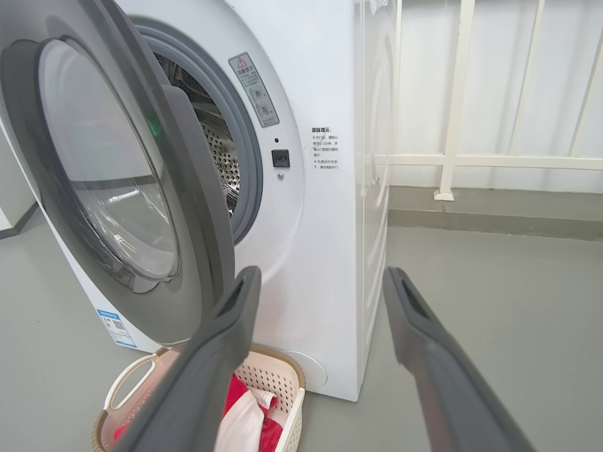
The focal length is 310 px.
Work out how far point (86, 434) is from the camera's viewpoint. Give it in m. Around 0.564 m
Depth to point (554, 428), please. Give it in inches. Around 19.2 in
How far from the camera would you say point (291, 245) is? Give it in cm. Around 42.9 cm
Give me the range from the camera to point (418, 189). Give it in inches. Around 49.0 in
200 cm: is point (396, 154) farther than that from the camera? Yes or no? No
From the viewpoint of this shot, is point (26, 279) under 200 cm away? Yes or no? Yes
